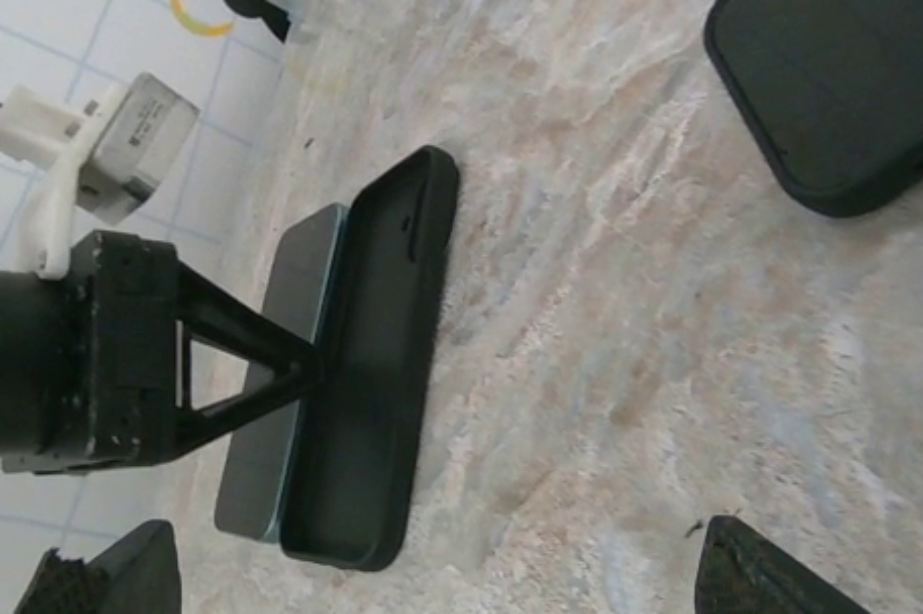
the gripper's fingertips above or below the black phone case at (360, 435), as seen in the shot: below
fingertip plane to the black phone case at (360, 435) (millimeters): 153
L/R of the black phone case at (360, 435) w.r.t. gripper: left
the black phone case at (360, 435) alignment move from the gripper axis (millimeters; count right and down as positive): -26, 99
